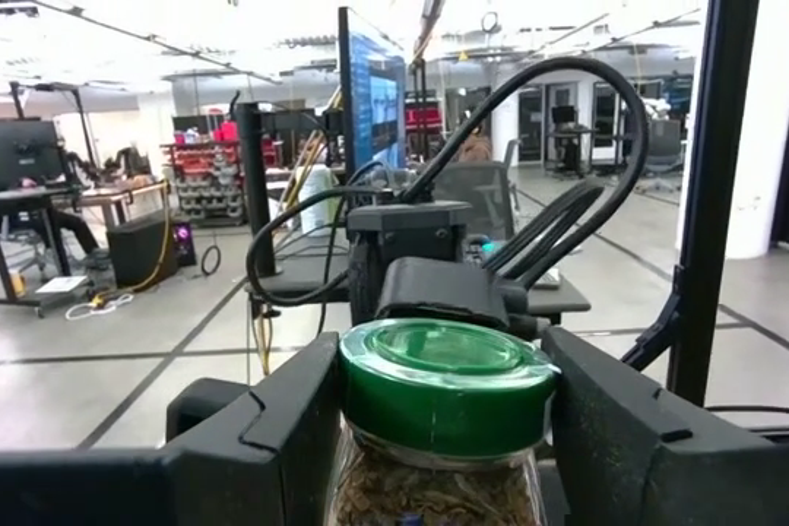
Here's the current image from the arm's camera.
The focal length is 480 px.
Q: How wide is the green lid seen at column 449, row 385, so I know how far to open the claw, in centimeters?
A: In reality, the green lid seen at column 449, row 385 is 3.8 centimeters wide.
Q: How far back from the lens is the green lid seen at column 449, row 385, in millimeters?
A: From the viewpoint of this photo, the green lid seen at column 449, row 385 is 83 millimeters away.
